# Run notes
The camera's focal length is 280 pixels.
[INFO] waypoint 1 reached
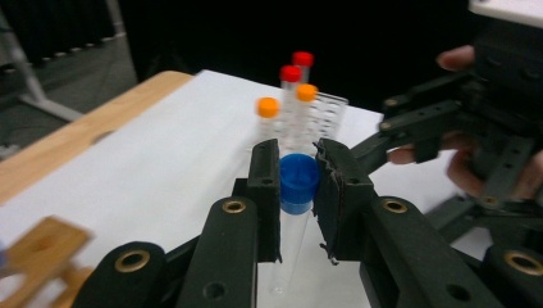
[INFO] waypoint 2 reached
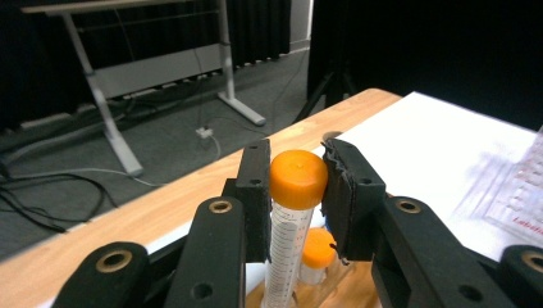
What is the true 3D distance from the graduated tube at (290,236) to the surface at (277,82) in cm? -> Straight line: 217.5cm.
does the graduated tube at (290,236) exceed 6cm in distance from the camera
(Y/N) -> Y
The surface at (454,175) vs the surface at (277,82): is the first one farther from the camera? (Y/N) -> N
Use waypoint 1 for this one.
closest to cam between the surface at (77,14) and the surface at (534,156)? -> The surface at (534,156), it seems.
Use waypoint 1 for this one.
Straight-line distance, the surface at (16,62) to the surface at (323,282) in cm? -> About 173.9cm, straight-line.
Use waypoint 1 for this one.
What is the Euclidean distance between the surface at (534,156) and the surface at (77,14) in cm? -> Around 258.5cm.
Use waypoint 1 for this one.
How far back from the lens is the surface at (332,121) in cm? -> Around 34.3cm.
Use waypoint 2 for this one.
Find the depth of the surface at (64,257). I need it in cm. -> The depth is 31.2cm.
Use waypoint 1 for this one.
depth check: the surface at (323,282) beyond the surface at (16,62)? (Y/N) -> N
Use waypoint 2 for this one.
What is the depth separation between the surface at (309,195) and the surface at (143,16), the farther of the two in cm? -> It's 159.2cm deeper.
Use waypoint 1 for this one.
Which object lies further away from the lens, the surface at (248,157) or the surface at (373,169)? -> The surface at (248,157) sits farther back.
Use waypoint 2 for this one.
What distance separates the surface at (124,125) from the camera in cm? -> Estimated at 170.8cm.
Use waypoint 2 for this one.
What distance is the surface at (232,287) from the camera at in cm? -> 4.8cm, roughly.
